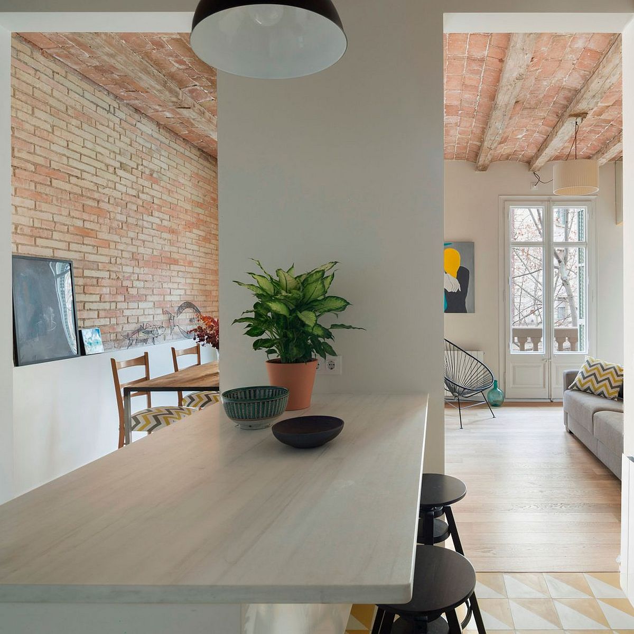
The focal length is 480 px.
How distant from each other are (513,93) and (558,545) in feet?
11.4

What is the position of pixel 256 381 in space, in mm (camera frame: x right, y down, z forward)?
(-279, 298, 2234)

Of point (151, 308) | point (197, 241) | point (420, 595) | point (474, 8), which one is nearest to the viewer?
point (420, 595)

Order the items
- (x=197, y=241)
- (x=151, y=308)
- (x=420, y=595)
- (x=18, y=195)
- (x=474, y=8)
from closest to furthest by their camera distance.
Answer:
(x=420, y=595), (x=474, y=8), (x=18, y=195), (x=151, y=308), (x=197, y=241)

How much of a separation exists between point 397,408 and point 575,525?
191cm

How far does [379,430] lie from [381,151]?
128 cm

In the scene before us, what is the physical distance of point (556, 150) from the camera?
5.70 metres

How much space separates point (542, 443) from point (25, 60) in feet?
17.2

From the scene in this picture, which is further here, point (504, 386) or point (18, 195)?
point (504, 386)

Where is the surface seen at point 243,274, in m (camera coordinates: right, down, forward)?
(-0.34, -0.19, 2.22)

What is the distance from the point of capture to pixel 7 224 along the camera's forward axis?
2.29 metres

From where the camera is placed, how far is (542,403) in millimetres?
6461

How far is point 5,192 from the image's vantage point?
89.2 inches

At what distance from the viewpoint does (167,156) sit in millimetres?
5000

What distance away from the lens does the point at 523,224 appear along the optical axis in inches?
261

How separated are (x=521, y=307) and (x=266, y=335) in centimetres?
521

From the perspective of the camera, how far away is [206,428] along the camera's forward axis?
1.58m

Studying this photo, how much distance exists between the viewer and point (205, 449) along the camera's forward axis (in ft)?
4.44

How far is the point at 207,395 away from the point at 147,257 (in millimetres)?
1646

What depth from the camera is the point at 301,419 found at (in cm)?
149

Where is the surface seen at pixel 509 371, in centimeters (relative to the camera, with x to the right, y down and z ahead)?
(262, 74, 659)

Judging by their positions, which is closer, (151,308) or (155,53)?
(155,53)
